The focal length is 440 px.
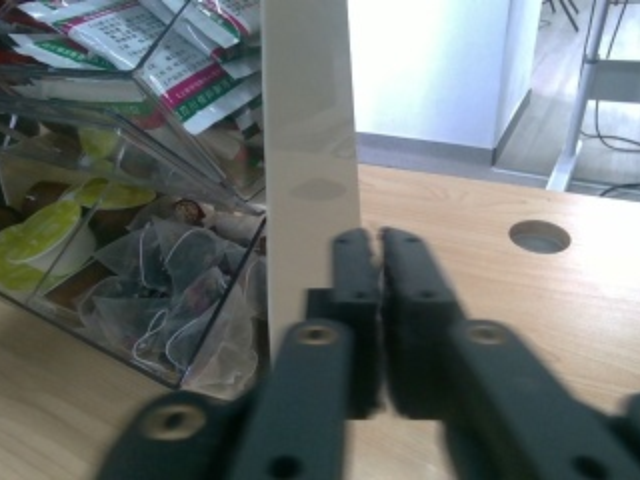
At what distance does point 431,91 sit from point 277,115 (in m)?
1.69

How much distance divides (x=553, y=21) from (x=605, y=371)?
4235 millimetres

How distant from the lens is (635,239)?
0.35m

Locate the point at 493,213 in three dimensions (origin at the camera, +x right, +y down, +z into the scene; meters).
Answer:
(0.165, -0.026, 0.407)

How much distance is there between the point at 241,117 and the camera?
0.639ft

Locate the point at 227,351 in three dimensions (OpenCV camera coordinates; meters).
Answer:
(-0.047, 0.056, 0.222)

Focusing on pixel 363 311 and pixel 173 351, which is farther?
pixel 173 351

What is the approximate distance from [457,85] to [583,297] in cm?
154.9

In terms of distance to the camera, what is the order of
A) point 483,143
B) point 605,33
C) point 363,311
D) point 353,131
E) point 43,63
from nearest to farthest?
1. point 363,311
2. point 43,63
3. point 353,131
4. point 605,33
5. point 483,143

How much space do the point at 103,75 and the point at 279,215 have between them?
9.5 cm

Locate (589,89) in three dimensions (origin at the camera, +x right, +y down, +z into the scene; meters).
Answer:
(0.962, -0.540, 1.506)

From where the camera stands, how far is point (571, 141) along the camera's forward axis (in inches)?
64.39

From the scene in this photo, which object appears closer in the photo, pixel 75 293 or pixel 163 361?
pixel 163 361

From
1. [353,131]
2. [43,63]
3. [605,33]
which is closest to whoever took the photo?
[43,63]

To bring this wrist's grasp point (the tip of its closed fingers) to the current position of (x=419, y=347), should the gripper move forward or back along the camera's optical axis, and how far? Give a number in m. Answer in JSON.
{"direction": "back", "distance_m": 0.032}

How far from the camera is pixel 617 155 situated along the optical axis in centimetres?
171.8

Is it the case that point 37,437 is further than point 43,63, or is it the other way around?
point 37,437

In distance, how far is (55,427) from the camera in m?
0.27

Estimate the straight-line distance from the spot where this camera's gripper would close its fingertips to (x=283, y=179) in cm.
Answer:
11.4

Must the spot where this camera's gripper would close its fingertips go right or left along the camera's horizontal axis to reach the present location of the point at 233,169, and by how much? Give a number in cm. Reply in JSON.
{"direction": "left", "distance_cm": 5.2}

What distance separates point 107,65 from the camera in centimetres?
18.2

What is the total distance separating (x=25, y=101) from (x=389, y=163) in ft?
5.59

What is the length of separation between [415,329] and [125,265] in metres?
0.25

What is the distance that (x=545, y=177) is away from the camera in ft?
5.32

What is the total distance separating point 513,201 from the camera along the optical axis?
0.42 metres

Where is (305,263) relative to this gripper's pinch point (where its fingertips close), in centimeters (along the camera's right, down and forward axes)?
(-2.2, 0.5, 13.6)

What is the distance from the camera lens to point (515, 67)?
5.750 feet
